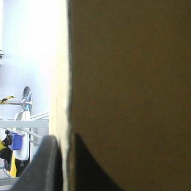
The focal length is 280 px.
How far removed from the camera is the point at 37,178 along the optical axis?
83 mm

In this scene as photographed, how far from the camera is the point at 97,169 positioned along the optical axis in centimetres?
8.9

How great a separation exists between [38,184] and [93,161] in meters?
0.021

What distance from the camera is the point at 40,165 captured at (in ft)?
0.296

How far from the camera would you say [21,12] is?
159.63 inches

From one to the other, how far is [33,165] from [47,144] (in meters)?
0.015

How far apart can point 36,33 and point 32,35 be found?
0.578ft

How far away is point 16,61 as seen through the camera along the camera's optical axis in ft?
13.655

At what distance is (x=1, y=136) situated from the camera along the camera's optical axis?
3.641 metres

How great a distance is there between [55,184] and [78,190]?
10 millimetres

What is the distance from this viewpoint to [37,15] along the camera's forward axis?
3468 millimetres

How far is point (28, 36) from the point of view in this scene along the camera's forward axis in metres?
3.758

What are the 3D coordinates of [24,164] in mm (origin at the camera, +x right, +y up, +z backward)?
(-847, -823, -3390)

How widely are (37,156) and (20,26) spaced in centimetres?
426.1

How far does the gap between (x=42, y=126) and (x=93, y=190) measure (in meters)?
1.820

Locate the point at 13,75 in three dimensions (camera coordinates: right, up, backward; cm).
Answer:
(-124.8, 29.8, -423.9)

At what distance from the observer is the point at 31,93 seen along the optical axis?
137.68 inches

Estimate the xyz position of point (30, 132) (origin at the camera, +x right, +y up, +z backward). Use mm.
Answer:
(-503, -290, -2201)
